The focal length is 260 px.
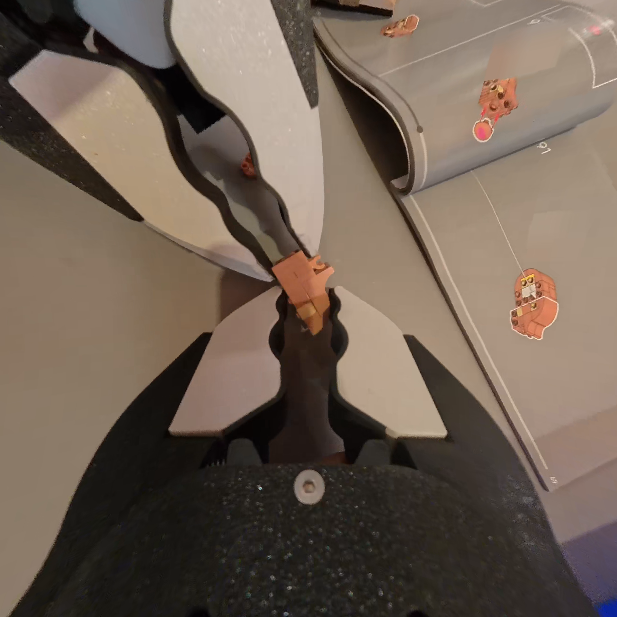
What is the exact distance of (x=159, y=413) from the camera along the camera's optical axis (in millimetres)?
66

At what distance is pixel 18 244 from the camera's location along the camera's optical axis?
0.159 metres

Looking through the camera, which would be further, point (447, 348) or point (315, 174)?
point (447, 348)

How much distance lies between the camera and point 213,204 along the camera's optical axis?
9.1 cm

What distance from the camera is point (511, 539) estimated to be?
46 mm

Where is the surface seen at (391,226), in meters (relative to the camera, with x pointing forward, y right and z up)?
(0.163, 0.053, 0.052)

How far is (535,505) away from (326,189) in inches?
6.56

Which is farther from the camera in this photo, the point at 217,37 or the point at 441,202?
the point at 441,202

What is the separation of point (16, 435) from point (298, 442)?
0.514ft

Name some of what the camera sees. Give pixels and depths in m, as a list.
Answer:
- open instruction booklet (500, 233): 0.159 m

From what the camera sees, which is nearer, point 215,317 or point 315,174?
point 315,174

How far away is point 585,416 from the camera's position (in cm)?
14.7

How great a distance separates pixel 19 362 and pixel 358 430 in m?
0.198

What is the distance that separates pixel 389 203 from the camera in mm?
165

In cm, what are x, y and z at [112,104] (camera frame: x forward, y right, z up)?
(7.0, -5.3, 5.5)

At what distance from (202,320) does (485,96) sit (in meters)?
0.193

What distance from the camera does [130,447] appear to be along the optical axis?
59 mm

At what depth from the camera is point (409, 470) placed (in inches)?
2.06
